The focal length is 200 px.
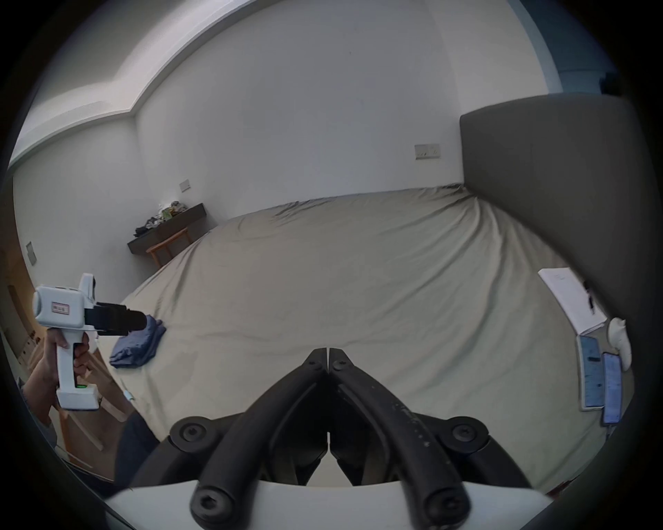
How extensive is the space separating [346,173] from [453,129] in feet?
2.707

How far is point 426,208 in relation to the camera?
82.8 cm

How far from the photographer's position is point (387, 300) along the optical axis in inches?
16.03

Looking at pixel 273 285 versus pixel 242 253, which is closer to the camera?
pixel 273 285

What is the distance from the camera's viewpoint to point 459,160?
1.033 metres

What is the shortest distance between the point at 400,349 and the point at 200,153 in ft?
6.780

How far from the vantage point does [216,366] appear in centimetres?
32.8

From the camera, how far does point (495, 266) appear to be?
1.288 ft

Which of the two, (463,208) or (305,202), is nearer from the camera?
(463,208)

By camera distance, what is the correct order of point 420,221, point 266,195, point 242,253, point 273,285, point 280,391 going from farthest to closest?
point 266,195
point 242,253
point 420,221
point 273,285
point 280,391

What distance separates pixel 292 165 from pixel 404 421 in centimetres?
152.6

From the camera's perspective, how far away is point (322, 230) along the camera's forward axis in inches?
32.70

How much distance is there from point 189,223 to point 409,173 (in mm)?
1906

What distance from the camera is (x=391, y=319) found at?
36.1 cm

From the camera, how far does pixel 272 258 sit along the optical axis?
0.701 metres

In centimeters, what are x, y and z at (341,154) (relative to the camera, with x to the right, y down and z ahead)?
(6.8, -76.7, 120.8)

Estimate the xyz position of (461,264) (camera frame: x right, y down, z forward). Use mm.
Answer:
(339, -3, 440)

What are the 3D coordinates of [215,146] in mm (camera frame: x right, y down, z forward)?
(-1011, -1039, 1300)

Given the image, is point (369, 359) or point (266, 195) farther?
point (266, 195)

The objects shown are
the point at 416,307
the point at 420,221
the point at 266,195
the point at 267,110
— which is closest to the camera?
the point at 416,307

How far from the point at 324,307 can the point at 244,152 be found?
58.79 inches

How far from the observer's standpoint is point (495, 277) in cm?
36.3

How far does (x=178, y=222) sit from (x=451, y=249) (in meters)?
1.970
